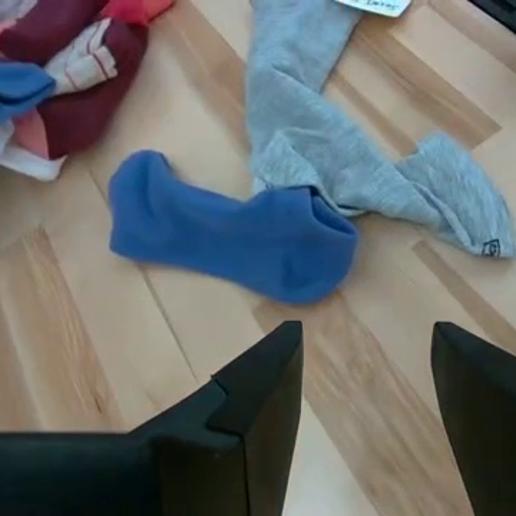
<question>To crop this photo so the long grey sock at [433, 191] is cut out but the blue sock at [271, 242] stays in, which side should be trimmed: right or left?</question>
<answer>Right.</answer>
<question>A guess about which side of the blue sock at [271, 242] the long grey sock at [433, 191] is on turned out incorrect. Which side was guessed, right or left?</question>
<answer>Left.</answer>
